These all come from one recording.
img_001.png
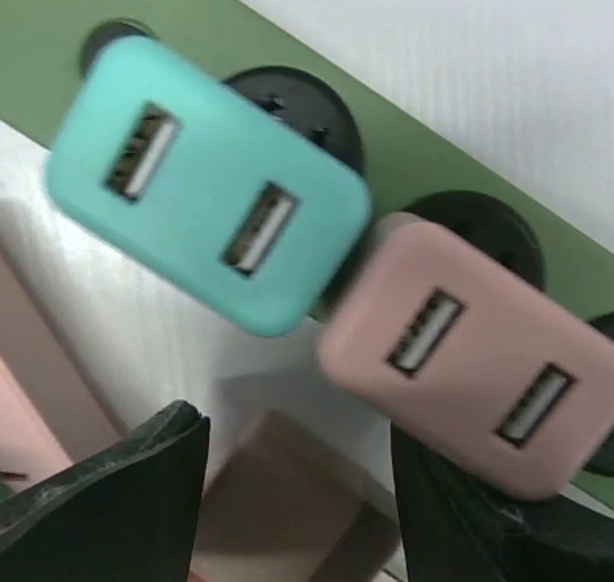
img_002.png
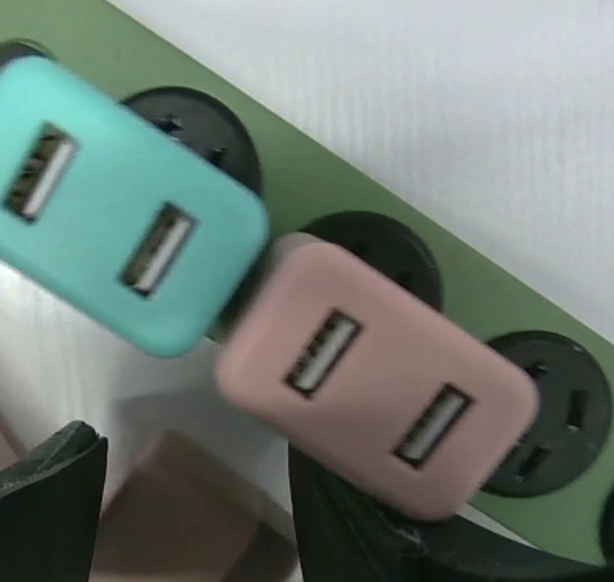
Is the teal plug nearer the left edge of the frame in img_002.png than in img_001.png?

yes

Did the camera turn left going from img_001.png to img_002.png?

no

